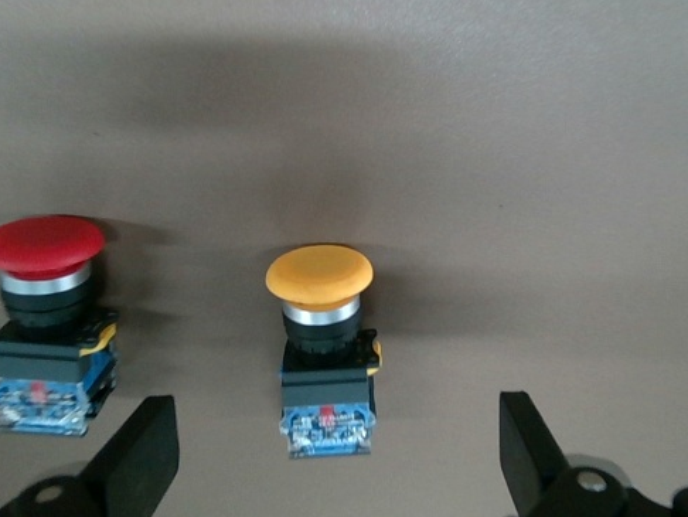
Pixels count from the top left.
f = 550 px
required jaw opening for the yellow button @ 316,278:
0.038 m
